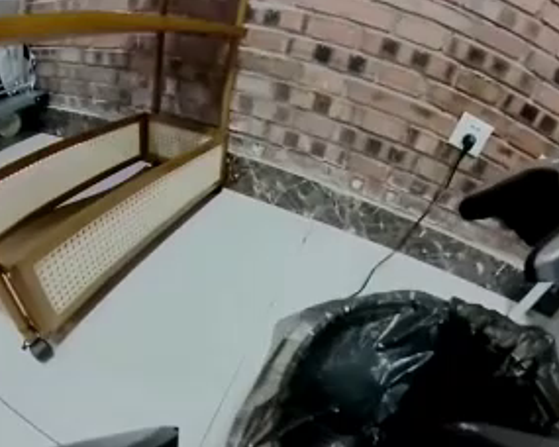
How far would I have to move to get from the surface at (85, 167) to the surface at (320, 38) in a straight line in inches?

It comes to 26.2 inches.

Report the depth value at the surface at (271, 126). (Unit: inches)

Looks like 33.2 inches.

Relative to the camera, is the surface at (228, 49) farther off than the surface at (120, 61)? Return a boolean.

False

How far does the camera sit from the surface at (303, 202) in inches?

Around 35.5 inches.

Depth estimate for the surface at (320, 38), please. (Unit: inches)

I'd say 27.5 inches.

